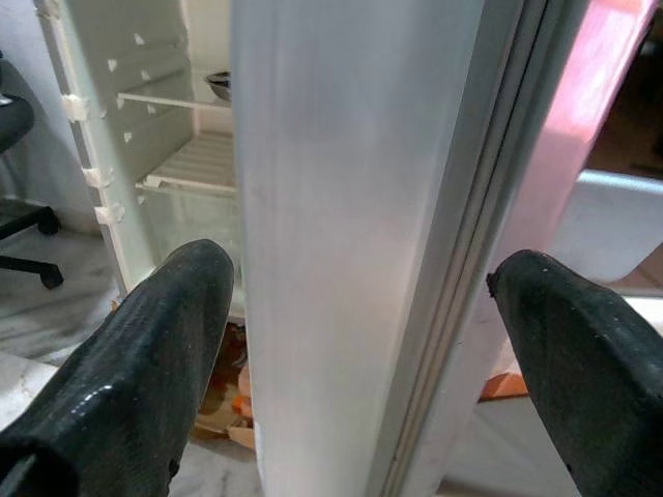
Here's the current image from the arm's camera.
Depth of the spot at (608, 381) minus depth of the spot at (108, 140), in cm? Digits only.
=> -67.0
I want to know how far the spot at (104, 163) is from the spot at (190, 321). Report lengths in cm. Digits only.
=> 77.3
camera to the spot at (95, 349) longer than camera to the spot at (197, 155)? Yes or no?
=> no
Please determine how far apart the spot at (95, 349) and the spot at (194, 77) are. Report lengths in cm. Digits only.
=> 100.4
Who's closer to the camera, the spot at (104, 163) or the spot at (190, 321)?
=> spot at (190, 321)
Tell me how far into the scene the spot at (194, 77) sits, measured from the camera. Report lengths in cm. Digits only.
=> 94.2
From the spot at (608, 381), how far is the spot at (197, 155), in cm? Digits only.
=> 91.8
